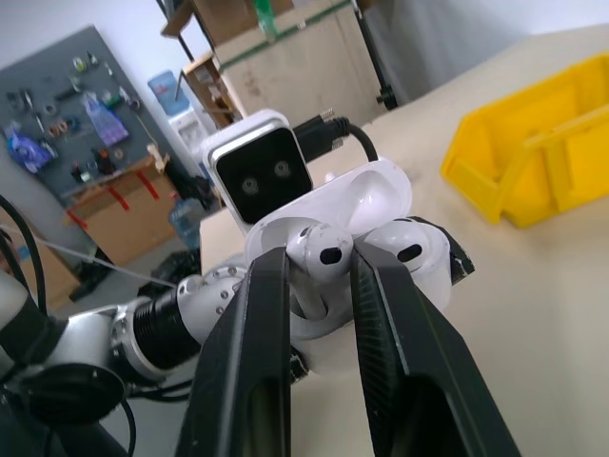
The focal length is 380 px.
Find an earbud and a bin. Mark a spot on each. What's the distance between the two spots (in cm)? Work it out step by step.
Earbud: at (320, 249), depth ≈ 9.3 cm
Bin: at (527, 157), depth ≈ 27.9 cm
Difference in the image plane ≈ 17.6 cm
Depth difference = 27.9 - 9.3 = 18.6 cm
Straight-line distance = sqrt(difference in the image plane^2 + depth difference^2) = sqrt(17.6^2 + 18.6^2) = 25.6 cm
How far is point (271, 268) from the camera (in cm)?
8.0
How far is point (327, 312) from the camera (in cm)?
10.9
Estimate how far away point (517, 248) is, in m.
0.306
